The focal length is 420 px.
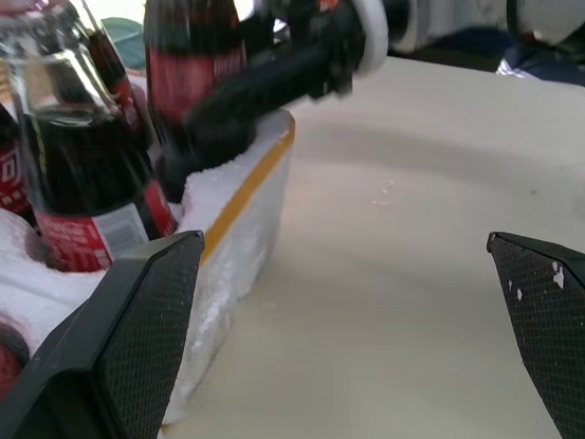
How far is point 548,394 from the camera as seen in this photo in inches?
3.03

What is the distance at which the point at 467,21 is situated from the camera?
233 mm

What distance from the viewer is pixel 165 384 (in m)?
0.078

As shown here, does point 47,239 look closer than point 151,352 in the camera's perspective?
No

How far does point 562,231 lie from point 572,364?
308 millimetres

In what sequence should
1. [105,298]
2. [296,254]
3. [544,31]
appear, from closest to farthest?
[105,298], [544,31], [296,254]

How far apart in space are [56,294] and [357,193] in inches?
9.80

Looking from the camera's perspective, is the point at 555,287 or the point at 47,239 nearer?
the point at 555,287

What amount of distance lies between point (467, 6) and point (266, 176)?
0.147 m

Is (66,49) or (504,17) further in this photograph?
(504,17)

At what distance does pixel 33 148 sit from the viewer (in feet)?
0.505

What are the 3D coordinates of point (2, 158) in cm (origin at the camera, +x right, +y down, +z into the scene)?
(-13.1, -2.8, 19.2)

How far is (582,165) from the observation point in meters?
0.400

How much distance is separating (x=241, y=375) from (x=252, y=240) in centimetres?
7.7

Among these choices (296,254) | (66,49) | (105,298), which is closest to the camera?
(105,298)

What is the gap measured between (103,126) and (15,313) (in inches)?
2.91

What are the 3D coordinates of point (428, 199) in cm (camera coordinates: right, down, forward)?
(11.6, -1.7, 35.1)

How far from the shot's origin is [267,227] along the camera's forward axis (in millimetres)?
274

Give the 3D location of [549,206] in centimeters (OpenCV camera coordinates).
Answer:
(22.1, -1.1, 34.9)

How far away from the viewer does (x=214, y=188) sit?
0.678 ft

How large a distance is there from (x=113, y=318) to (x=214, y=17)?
0.547ft

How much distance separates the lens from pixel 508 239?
0.300 feet

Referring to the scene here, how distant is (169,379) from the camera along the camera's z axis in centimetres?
8.0
